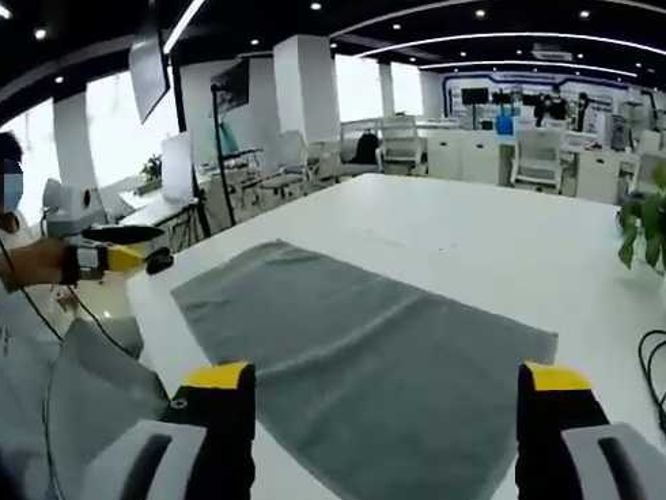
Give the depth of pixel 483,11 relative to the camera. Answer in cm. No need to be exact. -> The camera sees pixel 483,11 at a depth of 277 centimetres.
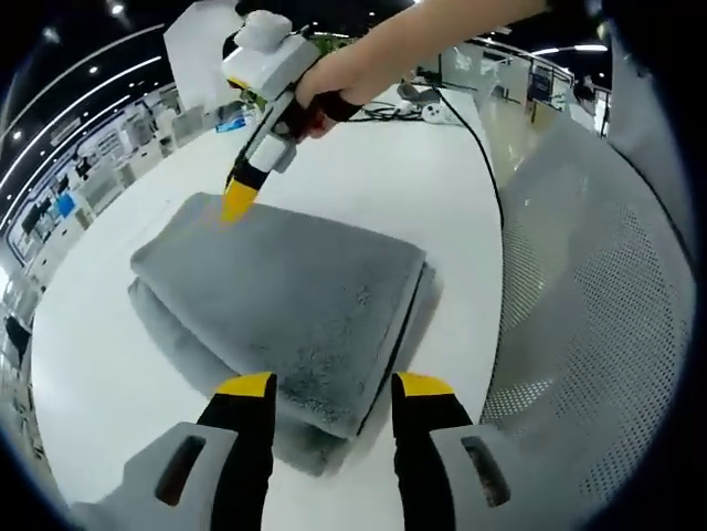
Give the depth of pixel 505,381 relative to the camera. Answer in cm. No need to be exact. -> The camera sees pixel 505,381 at a depth of 13 centimetres.
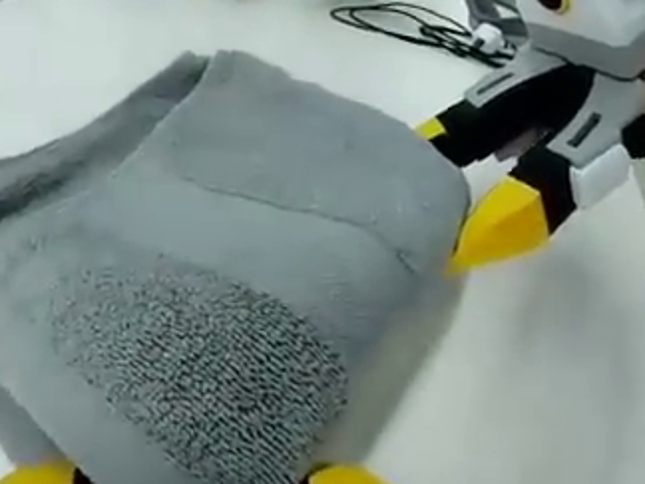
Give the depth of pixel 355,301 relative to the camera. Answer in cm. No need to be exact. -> The camera sees pixel 355,301 at a depth of 12 centimetres.
